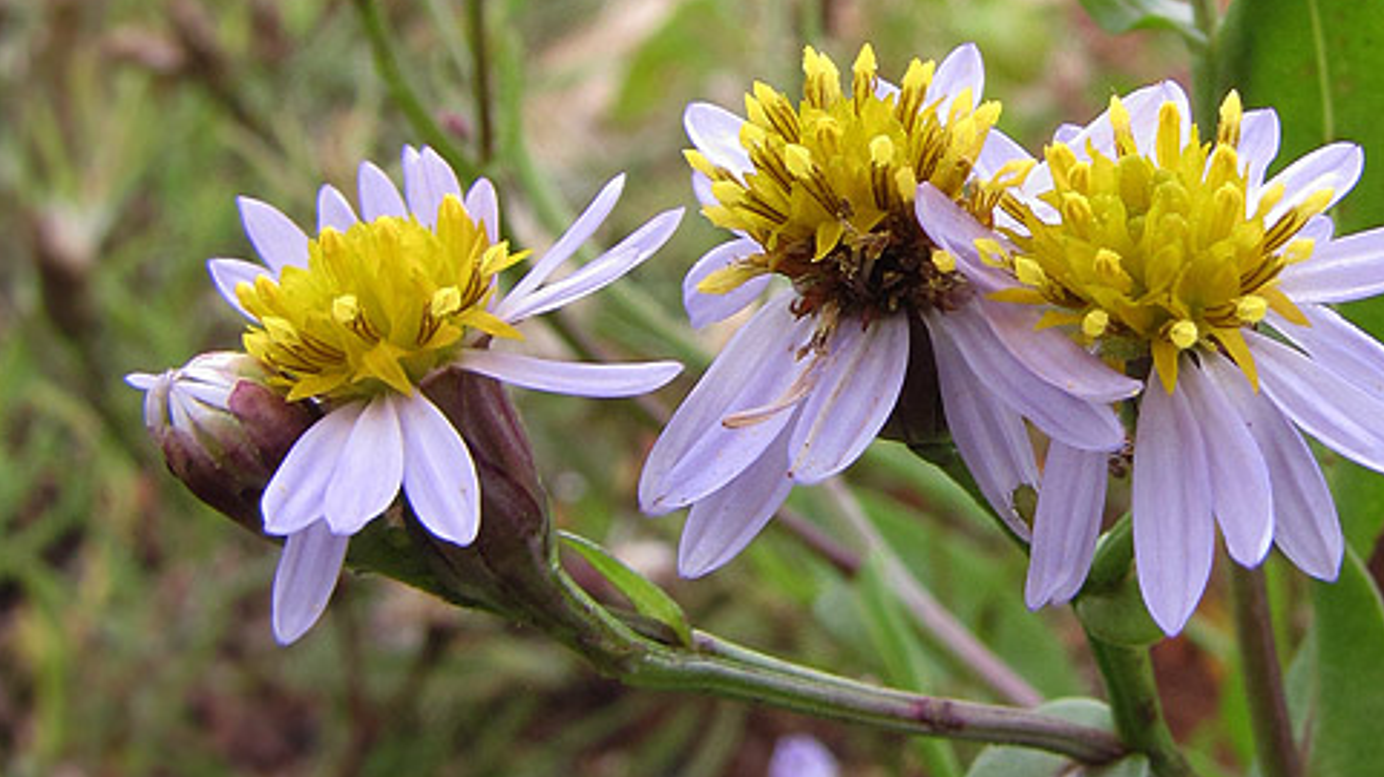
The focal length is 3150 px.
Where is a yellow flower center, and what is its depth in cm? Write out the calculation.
Location: (853, 185)
Edge pixels: (712, 277), (996, 119)
Span in pixels = sqrt((996 - 712)^2 + (277 - 119)^2) = 325 px
True span: about 1.1 cm
Distance = focal length * true span / span in pixels = 3150 * 1.1 / 325 = 10.7 cm
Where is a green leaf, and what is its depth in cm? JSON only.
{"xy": [1325, 61], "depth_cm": 11.3}
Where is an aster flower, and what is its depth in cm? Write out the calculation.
Location: (1209, 335)
Edge pixels: (1146, 87), (1261, 559)
Span in pixels = sqrt((1261 - 1146)^2 + (559 - 87)^2) = 486 px
True span: about 1.5 cm
Distance = focal length * true span / span in pixels = 3150 * 1.5 / 486 = 9.7 cm
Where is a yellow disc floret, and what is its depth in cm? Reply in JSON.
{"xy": [1158, 243], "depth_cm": 9.8}
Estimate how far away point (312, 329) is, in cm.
10.1
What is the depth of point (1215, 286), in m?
0.100
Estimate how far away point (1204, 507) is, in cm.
9.6
